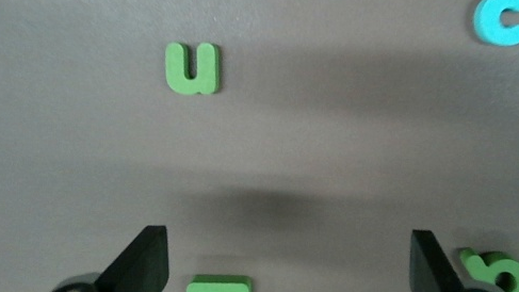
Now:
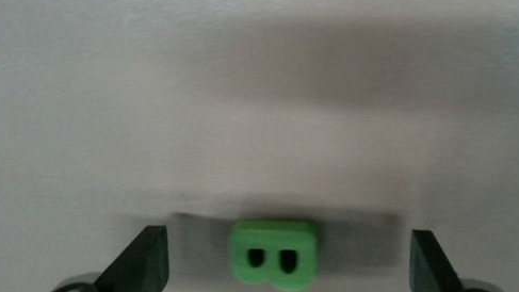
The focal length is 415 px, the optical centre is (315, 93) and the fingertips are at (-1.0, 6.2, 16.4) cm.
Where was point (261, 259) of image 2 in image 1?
out of view
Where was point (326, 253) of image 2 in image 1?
out of view
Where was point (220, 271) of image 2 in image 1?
out of view
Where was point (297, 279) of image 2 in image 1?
out of view
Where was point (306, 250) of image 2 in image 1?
out of view
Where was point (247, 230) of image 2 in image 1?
[199, 283]
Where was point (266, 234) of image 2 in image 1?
[213, 286]
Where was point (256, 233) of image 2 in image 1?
[205, 286]
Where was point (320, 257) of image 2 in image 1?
out of view
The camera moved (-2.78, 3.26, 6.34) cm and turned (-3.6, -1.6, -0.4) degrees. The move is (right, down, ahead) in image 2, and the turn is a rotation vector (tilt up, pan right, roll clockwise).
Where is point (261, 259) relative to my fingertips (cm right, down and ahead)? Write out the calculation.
In image 1: out of view, so can't triangulate
Depth ~ 15.2 cm
Right of the camera = (x - centre x) * depth / focal length = (261 - 315) * 15.2 / 415 = -2.0 cm
Down from the camera = (y - centre y) * depth / focal length = (259 - 93) * 15.2 / 415 = 6.1 cm
From the fingertips = (right, down, depth) - fingertips = (-2.0, 6.1, 15.2) - (-1.0, 6.2, 16.4) = (-1.0, -0.1, -1.2) cm
Would closing now pinch that exact spot? yes
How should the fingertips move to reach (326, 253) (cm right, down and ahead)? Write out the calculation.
In image 1: out of view, so can't triangulate
Depth ~ 15.6 cm
Right of the camera = (x - centre x) * depth / focal length = (326 - 315) * 15.6 / 415 = 0.4 cm
Down from the camera = (y - centre y) * depth / focal length = (253 - 93) * 15.6 / 415 = 6.0 cm
From the fingertips = (right, down, depth) - fingertips = (0.4, 6.0, 15.6) - (-1.0, 6.2, 16.4) = (1.4, -0.2, -0.8) cm
Would closing now pinch that exact spot? yes
